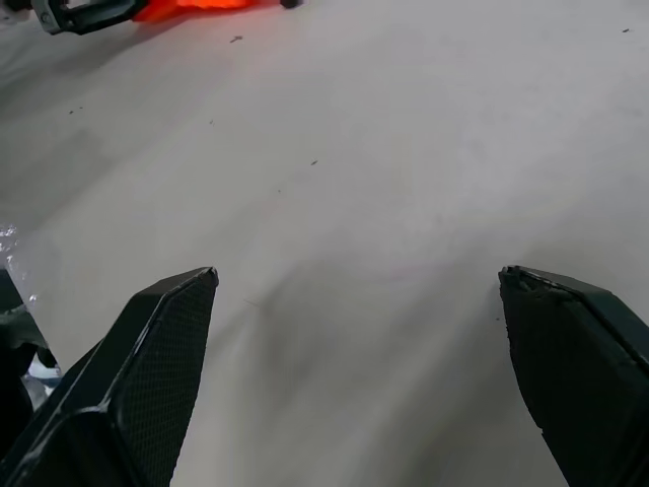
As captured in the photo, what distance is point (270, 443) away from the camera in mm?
104

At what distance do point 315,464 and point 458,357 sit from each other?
0.148 ft

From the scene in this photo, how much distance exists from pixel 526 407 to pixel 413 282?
0.156 ft

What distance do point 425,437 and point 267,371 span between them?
0.047 m

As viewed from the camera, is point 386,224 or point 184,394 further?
point 386,224

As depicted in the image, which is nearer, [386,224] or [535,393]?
[535,393]

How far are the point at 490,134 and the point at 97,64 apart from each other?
28.7 cm

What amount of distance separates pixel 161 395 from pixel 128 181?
15.7cm

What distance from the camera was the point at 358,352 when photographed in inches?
4.46

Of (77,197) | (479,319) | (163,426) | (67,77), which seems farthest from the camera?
(67,77)

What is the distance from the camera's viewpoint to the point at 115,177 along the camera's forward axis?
0.662ft

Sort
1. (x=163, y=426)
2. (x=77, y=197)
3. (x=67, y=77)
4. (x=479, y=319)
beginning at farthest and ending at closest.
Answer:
1. (x=67, y=77)
2. (x=77, y=197)
3. (x=479, y=319)
4. (x=163, y=426)

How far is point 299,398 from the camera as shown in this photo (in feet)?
0.361

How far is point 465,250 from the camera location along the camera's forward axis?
0.121m

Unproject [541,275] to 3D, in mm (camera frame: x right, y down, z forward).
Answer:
(47, 7, 84)

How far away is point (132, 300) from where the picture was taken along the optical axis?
0.073 m

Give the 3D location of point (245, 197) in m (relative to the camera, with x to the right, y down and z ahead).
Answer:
(-0.030, -0.019, 0.163)

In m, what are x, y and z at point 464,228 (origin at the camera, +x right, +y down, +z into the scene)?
(0.046, -0.005, 0.125)

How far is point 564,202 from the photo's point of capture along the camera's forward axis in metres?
0.121

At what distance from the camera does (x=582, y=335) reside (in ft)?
0.217

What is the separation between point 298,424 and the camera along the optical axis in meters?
0.106

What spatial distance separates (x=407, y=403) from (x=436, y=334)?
0.066ft
